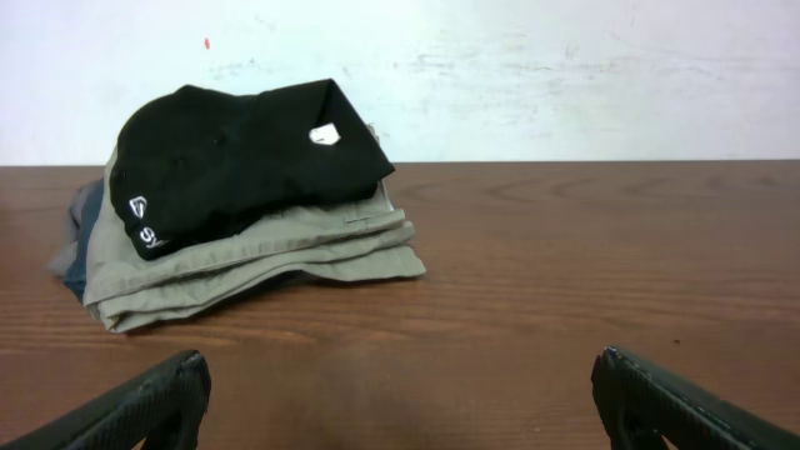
Does the khaki garment at pixel [340, 243] lie closer than 5 inches to the tips of the claw?

No.

how far from the black garment at pixel [220, 160] are the gripper tips right now

Approx. 11.7 inches.

